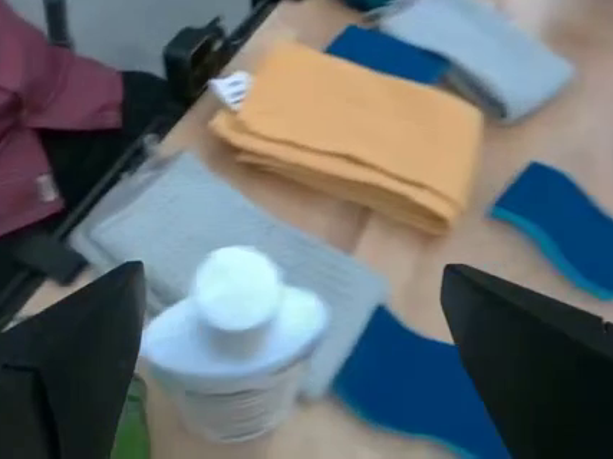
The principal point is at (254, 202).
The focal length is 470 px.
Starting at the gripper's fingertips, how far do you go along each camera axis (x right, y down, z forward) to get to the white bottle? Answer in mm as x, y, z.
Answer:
(-20, 56, 85)
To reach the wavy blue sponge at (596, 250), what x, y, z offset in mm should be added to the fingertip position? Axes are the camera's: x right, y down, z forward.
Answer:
(248, 18, 240)
